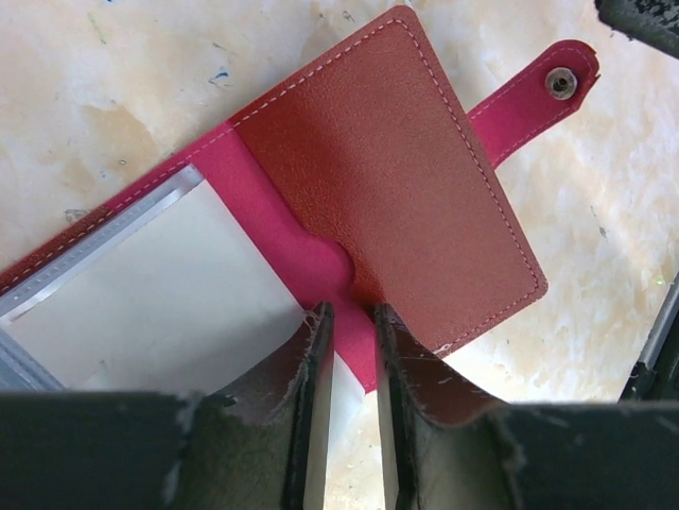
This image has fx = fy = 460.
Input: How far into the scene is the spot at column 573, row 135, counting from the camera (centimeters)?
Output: 23.3cm.
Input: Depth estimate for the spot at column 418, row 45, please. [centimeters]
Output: 12.7cm.
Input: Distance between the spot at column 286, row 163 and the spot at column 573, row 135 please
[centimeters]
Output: 17.3cm.
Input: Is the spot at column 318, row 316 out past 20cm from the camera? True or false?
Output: False.
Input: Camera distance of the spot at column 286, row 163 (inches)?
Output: 5.2in.
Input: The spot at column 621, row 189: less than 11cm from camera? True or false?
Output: False.
